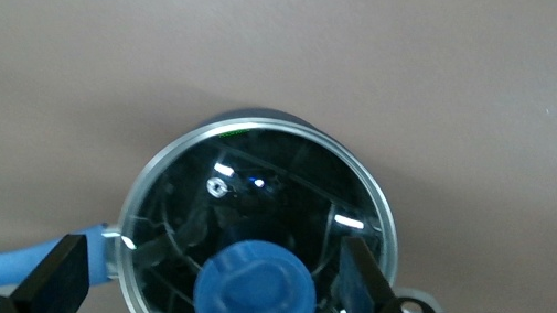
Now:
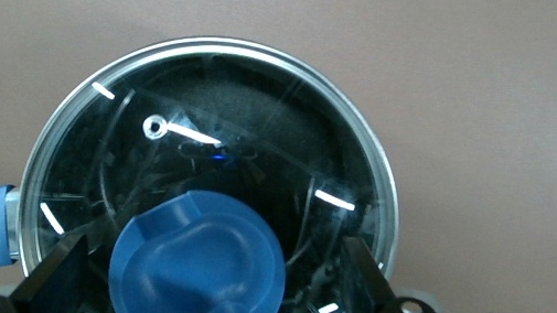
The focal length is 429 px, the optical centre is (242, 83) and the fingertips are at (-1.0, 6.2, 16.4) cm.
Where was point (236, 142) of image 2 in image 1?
[273, 179]
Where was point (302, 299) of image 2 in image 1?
[326, 304]
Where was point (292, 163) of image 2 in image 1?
[315, 191]
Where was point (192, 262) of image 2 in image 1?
[251, 287]
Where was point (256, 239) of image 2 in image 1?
[294, 271]
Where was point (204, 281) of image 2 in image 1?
[259, 300]
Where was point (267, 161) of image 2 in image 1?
[295, 190]
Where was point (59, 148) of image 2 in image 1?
[143, 200]
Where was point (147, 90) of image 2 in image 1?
[205, 149]
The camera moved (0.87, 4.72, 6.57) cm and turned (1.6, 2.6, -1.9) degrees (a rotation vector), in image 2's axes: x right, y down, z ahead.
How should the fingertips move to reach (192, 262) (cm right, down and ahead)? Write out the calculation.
Match in image 1: (251, 287)
Lens distortion: small
With the camera's turn undone = (251, 287) rotated by (-1.6, -2.6, 1.9) degrees = (224, 302)
Parallax in y = 302 − 262 = 40 px
Pixels from centre = 302 − 83 = 219 px
Depth = (focal length × move down − pixels from centre × move ahead) ÷ parallax = (429 × 4.72 − 219 × 6.57) ÷ 40 = (2024.88 − 1438.83) ÷ 40 = 586.05 ÷ 40 = 14.7 cm
Right of the camera = (x − centre x) × depth ÷ focal length = (192 − 242) × 14.7 ÷ 429 = -1.7 cm
Down from the camera = (y − centre y) × depth ÷ focal length = (262 − 83) × 14.7 ÷ 429 = 6.1 cm
Offset = (right, down, depth) − fingertips = (-1.7, 6.1, 14.7) − (-1.0, 6.2, 16.4) = (-0.7, -0.1, -1.7) cm
Between the fingers? yes
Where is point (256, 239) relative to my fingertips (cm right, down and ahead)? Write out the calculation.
Match in image 1: (294, 271)
Lens distortion: small
With the camera's turn undone = (294, 271) rotated by (-1.6, -2.6, 1.9) degrees = (268, 286)
Parallax in y = 286 − 239 = 47 px
Pixels from centre = 286 − 83 = 203 px
Depth = (focal length × move down − pixels from centre × move ahead) ÷ parallax = (429 × 4.72 − 203 × 6.57) ÷ 47 = (2024.88 − 1333.71) ÷ 47 = 691.17 ÷ 47 = 14.7 cm
Right of the camera = (x − centre x) × depth ÷ focal length = (256 − 242) × 14.7 ÷ 429 = 0.5 cm
Down from the camera = (y − centre y) × depth ÷ focal length = (239 − 83) × 14.7 ÷ 429 = 5.3 cm
Offset = (right, down, depth) − fingertips = (0.5, 5.3, 14.7) − (-1.0, 6.2, 16.4) = (1.5, -0.9, -1.7) cm
Between the fingers? yes
